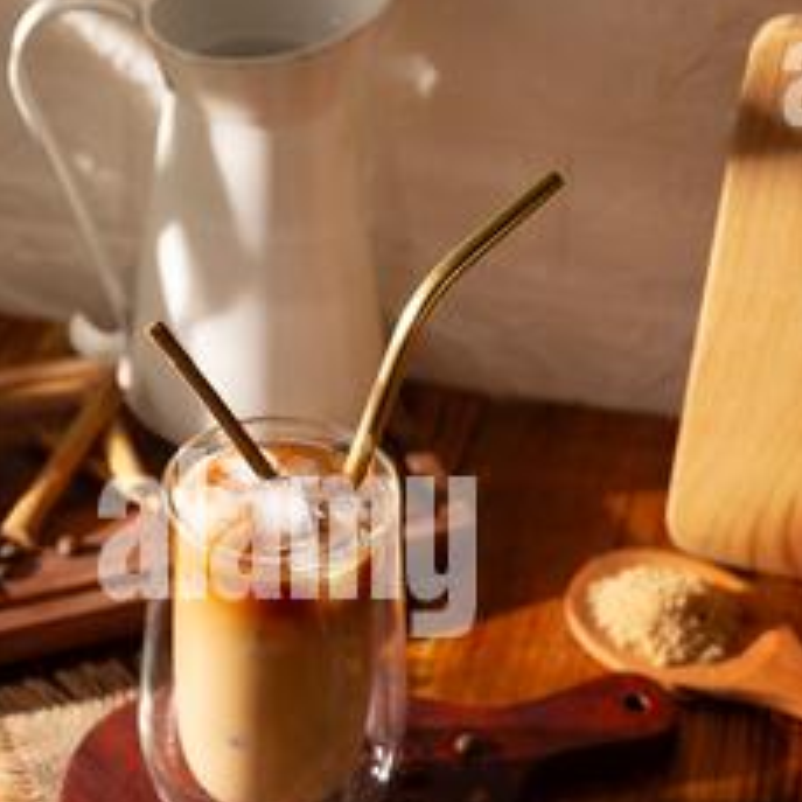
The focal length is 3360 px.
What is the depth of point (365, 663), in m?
1.178
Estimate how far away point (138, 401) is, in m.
1.372
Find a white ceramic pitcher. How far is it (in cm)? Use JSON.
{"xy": [246, 183], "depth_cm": 128.6}
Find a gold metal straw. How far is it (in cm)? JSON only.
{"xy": [425, 313], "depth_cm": 111.2}
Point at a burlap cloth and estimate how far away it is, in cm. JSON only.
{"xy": [33, 796], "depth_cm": 122.8}
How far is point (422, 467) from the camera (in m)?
1.367
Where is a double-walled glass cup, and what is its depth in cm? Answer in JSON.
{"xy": [274, 639], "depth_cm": 113.9}
